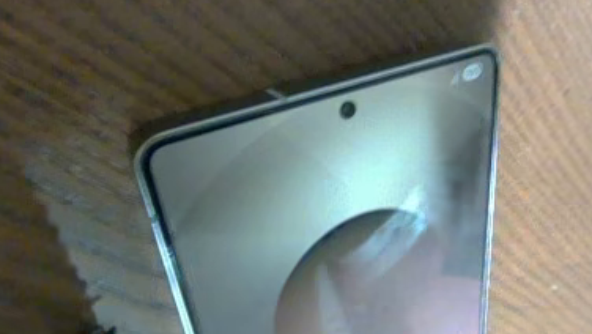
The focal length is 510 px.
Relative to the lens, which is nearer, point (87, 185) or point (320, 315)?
point (87, 185)

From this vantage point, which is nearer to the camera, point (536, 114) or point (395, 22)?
point (395, 22)

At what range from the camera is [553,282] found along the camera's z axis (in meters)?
0.176

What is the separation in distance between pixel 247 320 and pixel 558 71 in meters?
0.106

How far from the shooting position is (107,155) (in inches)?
3.49

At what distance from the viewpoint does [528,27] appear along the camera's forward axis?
126 millimetres

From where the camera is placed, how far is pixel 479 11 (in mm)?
116

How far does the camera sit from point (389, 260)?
11.6cm

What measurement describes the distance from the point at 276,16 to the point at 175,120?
0.026m

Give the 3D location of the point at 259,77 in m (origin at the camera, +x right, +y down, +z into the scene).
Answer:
(-0.007, -0.016, 0.097)

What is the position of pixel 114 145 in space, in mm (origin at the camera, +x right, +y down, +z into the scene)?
(-30, -3, 89)

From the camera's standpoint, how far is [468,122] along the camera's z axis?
4.40 inches

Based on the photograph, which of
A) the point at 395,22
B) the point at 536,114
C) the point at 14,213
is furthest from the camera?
the point at 536,114

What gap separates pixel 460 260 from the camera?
12.8 cm

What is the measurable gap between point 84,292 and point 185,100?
0.130ft

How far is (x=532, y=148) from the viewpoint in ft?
0.472

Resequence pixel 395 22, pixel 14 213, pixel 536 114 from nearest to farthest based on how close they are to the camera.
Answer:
pixel 14 213 → pixel 395 22 → pixel 536 114

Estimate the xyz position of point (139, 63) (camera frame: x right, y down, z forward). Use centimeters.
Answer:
(-2.5, -1.7, 8.6)

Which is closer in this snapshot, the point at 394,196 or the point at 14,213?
the point at 14,213

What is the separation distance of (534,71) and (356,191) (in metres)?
0.066

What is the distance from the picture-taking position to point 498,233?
150 mm

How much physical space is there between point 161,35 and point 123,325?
0.182 ft

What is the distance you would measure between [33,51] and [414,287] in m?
0.094
